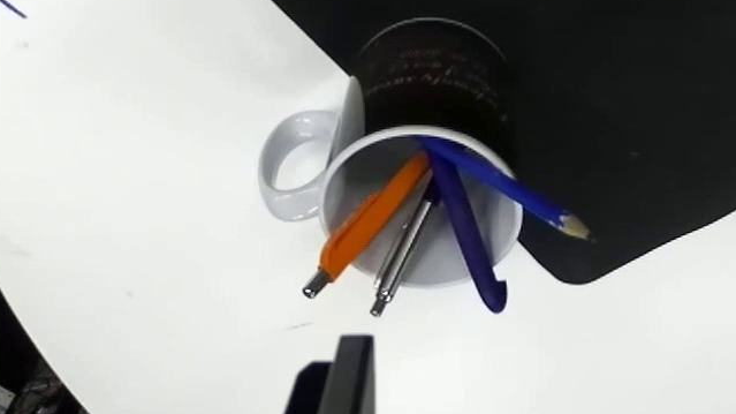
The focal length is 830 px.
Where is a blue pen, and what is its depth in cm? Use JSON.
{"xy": [446, 174], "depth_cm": 36.5}
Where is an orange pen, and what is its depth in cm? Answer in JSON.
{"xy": [379, 207], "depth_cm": 36.0}
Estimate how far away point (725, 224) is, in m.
0.482
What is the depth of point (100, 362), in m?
0.596
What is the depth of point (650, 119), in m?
0.433
